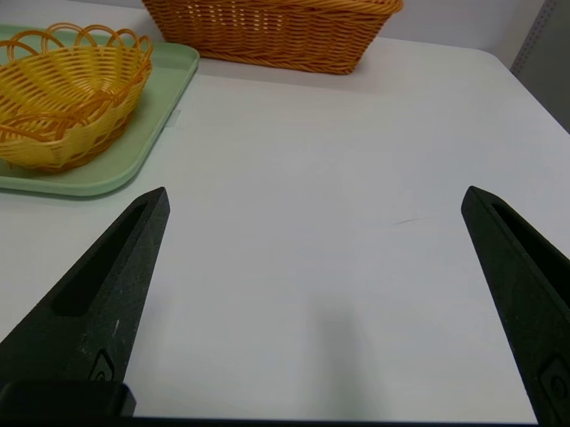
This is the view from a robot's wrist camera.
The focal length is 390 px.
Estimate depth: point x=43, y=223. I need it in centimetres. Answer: approx. 24.0 cm
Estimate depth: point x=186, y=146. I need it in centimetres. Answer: approx. 31.7 cm
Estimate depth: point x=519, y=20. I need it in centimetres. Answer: approx. 55.7 cm
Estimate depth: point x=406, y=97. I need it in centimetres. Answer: approx. 42.9 cm
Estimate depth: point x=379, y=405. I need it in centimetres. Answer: approx. 17.9 cm
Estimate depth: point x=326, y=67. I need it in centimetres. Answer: approx. 44.7 cm
